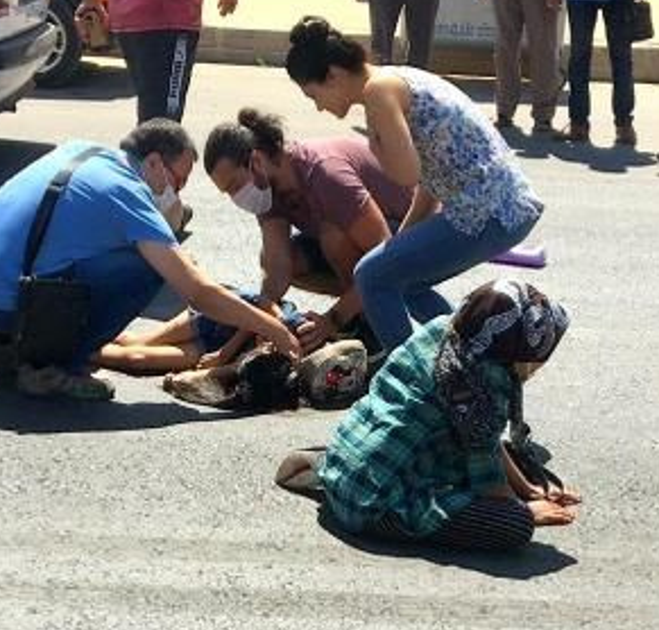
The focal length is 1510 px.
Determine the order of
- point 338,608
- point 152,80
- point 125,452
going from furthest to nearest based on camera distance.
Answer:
point 152,80 > point 125,452 > point 338,608

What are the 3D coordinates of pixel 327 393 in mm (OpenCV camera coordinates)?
(-9, 265, 5214)

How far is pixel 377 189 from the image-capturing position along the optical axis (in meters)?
5.69

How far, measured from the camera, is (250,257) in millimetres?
6866

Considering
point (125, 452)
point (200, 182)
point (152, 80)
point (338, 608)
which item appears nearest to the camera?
point (338, 608)

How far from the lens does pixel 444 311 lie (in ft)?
17.6

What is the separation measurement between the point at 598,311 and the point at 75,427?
2.44 metres

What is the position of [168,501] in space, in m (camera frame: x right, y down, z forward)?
(-0.47, 0.54, 4.46)

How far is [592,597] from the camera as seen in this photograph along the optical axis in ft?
13.2

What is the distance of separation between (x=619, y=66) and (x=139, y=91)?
3.58 metres

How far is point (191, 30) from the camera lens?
6.62 metres

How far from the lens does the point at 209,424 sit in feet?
16.6

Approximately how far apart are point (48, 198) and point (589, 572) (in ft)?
6.92

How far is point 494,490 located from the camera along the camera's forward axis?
422 cm

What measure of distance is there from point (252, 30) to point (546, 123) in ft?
10.9

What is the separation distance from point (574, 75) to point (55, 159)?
486cm

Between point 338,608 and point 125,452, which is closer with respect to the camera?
point 338,608

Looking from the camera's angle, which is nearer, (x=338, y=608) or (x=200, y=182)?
(x=338, y=608)

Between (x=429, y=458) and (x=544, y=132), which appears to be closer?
(x=429, y=458)

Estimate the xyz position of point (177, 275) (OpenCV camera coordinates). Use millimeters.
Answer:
(-488, -127, 4850)

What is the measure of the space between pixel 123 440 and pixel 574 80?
17.0 ft

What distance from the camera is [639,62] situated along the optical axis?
12.0 m

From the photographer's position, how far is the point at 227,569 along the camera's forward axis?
4.08 meters
